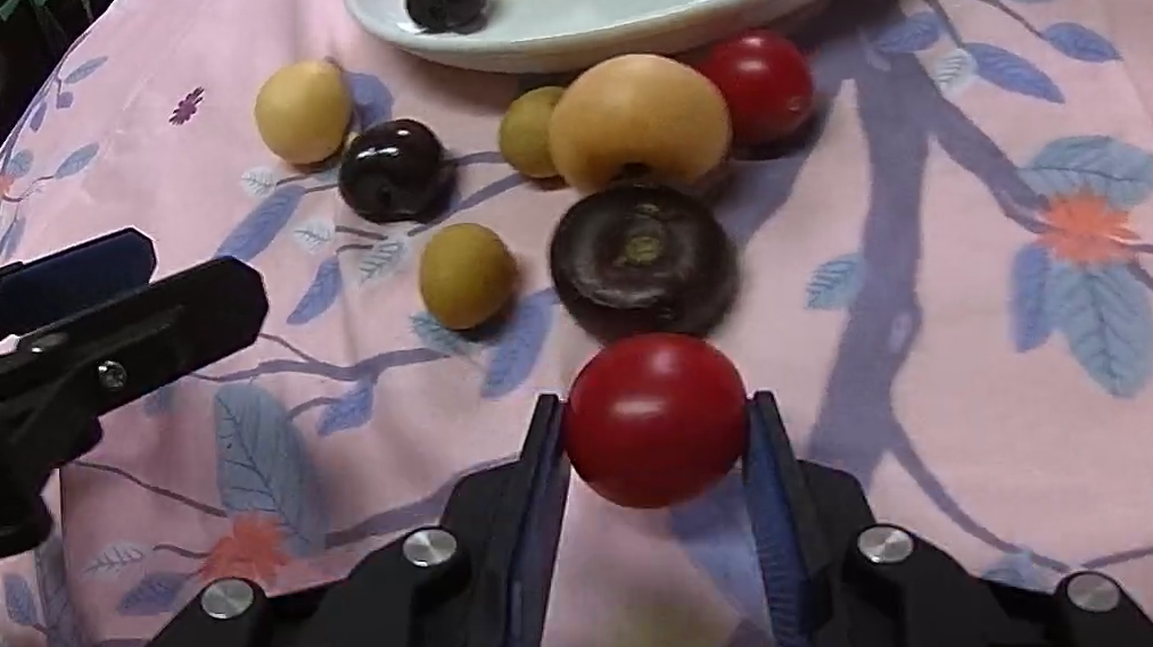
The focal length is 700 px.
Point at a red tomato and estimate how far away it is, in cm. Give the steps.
Pixel: (653, 426)
Edge pixels: (565, 421), (746, 421)
Span in the image = 746 - 565 = 181 px
Actual span ≈ 2.9 cm
Depth = focal length * actual span / span in the image = 700 * 2.9 / 181 = 11.2 cm
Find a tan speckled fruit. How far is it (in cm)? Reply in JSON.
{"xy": [305, 102], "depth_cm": 22.4}
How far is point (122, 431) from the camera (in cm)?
18.1
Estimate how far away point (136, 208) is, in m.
0.262
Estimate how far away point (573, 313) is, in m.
0.161
